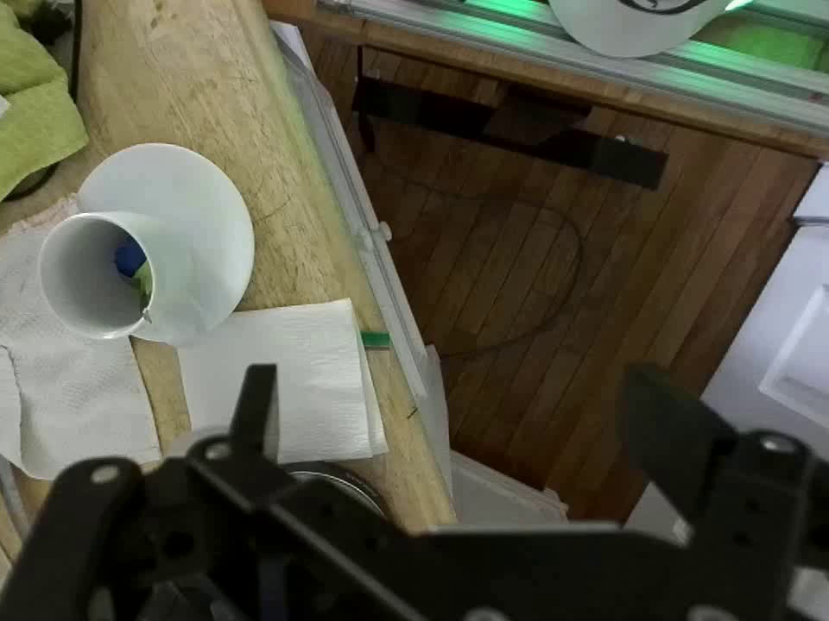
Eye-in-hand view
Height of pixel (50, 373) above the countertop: 0.028 meters
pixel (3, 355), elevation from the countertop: 0.036 meters
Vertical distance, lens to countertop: 0.539 meters
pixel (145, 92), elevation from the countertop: 0.000 meters
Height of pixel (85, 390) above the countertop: 0.018 meters
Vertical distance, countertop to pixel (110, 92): 0.000 meters
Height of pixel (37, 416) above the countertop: 0.017 meters
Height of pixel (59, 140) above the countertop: 0.020 meters
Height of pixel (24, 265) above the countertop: 0.015 meters
